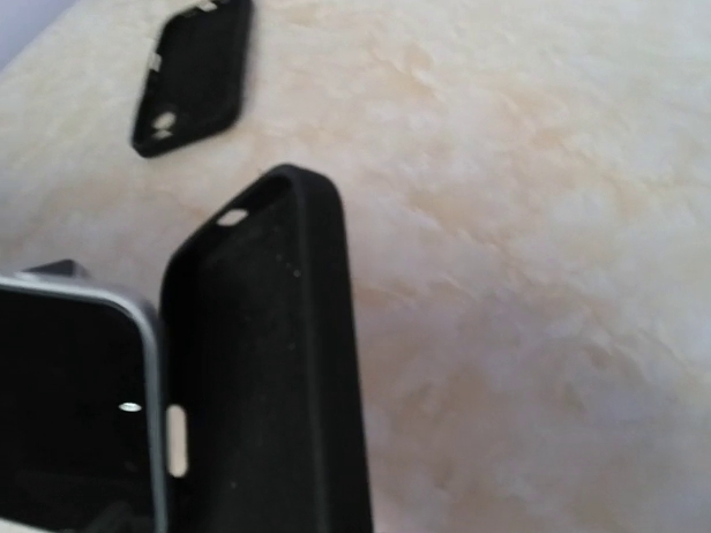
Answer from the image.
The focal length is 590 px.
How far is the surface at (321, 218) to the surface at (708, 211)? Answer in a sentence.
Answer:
A straight line from the surface at (321, 218) to the surface at (708, 211) would be 17.5 cm long.
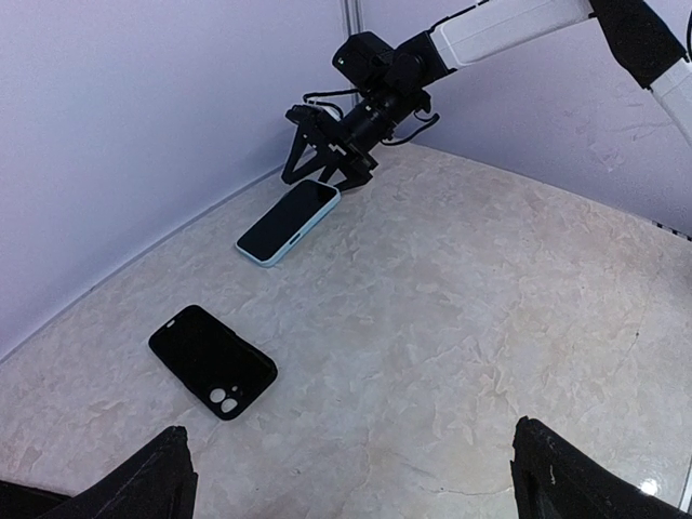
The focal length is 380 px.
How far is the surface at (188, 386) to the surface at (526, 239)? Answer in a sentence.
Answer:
A straight line from the surface at (188, 386) to the surface at (526, 239) would be 43.1 cm long.
